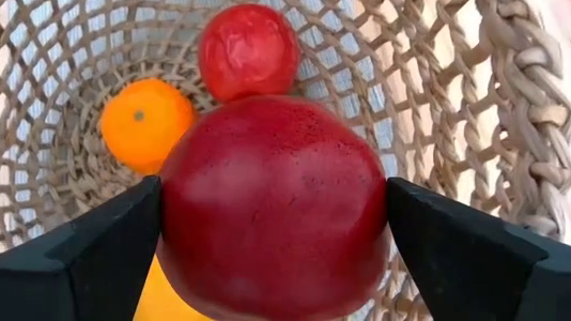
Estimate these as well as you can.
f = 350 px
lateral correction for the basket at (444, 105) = right
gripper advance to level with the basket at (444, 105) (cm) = 8.0
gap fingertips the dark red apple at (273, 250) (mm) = 23
